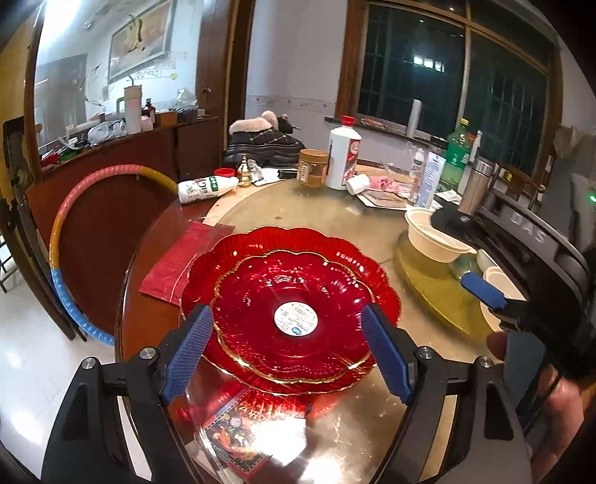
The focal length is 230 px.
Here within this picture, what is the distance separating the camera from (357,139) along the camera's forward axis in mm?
492

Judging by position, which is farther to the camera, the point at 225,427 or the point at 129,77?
the point at 129,77

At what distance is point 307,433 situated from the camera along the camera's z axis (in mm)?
160

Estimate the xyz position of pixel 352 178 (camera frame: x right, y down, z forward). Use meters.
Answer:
(0.160, -0.159, 0.528)

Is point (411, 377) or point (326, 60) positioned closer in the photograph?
point (411, 377)

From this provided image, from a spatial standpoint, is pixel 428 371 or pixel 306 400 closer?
pixel 428 371

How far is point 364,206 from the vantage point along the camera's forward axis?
0.56 metres

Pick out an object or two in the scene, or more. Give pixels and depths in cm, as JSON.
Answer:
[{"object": "counter", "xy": [335, 209], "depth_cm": 51.8}]

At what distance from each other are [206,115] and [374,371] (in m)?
1.69

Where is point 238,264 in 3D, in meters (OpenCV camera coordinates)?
(-0.053, 0.023, 0.250)

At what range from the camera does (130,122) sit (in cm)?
84.9

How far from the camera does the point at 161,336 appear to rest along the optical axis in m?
0.23

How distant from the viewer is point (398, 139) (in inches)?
56.18

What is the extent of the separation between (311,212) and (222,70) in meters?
1.43

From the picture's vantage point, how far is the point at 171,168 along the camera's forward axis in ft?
3.85

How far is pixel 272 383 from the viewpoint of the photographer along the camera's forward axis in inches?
5.57

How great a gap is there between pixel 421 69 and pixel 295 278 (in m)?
1.97

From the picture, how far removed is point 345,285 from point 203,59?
178.4 centimetres
